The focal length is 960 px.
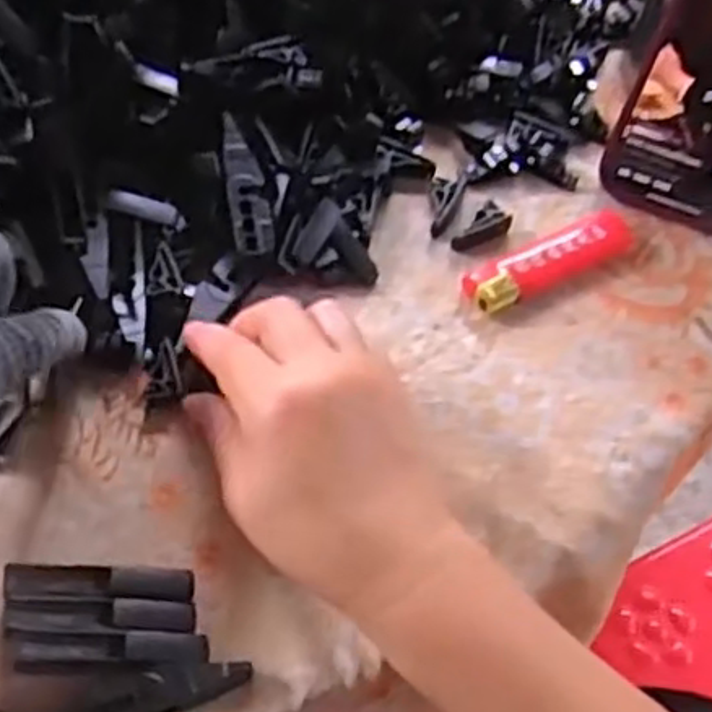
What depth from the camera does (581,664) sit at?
1.067 feet

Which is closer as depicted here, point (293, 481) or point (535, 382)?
point (293, 481)

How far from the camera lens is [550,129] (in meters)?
0.475

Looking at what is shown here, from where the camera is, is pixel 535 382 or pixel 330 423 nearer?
pixel 330 423

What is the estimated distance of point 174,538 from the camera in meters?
0.355

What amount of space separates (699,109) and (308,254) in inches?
7.10

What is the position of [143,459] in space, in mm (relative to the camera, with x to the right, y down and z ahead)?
(-84, 41, 371)

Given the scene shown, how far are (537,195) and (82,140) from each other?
0.205 meters

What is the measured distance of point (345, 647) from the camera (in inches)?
13.36

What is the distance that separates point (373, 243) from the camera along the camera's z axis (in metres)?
0.439

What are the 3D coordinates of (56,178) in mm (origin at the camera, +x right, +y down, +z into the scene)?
(-123, -72, 397)

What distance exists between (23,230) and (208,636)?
18.1 cm

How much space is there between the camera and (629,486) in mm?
388

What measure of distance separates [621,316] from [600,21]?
171 millimetres

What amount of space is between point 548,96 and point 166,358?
9.03 inches

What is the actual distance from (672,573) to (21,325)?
528 millimetres

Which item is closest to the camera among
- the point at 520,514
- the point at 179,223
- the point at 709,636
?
the point at 520,514

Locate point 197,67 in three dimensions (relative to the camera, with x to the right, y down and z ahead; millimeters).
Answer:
(-68, -121, 424)

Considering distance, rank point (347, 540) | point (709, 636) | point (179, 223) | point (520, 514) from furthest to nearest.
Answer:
point (709, 636) → point (179, 223) → point (520, 514) → point (347, 540)

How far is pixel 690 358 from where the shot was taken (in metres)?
0.418

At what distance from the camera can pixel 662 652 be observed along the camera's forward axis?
0.669 meters

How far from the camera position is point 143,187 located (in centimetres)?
41.7
